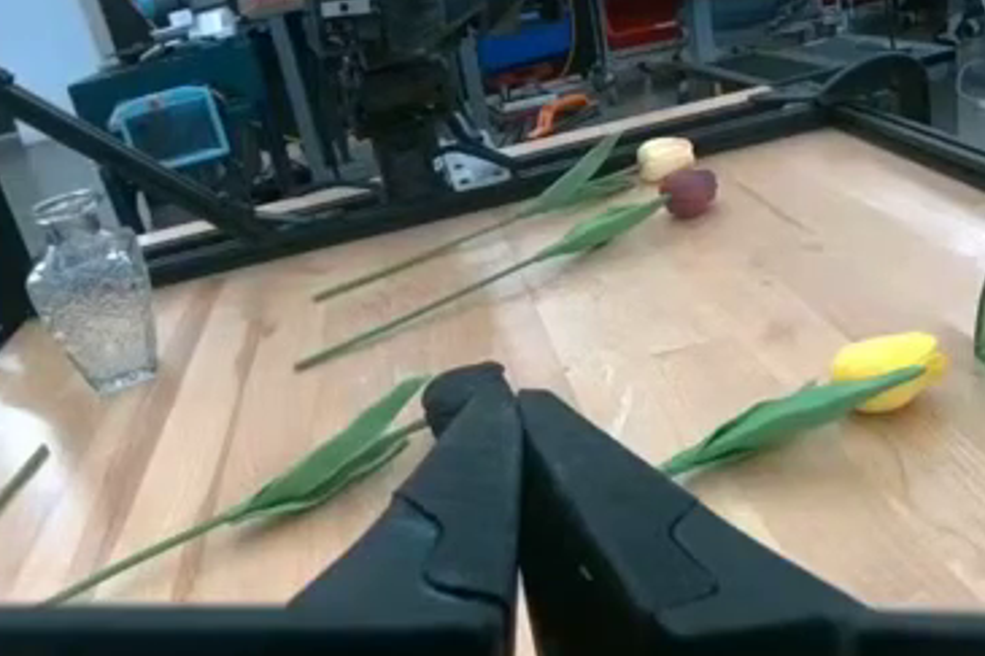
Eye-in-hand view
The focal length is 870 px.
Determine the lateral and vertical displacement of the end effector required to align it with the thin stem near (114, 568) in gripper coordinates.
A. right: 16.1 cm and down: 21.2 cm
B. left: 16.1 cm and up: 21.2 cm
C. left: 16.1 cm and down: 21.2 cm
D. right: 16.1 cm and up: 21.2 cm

C.

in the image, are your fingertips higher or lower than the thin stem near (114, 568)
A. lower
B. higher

B.

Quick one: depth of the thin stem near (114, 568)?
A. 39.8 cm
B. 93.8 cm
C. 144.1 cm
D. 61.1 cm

A.

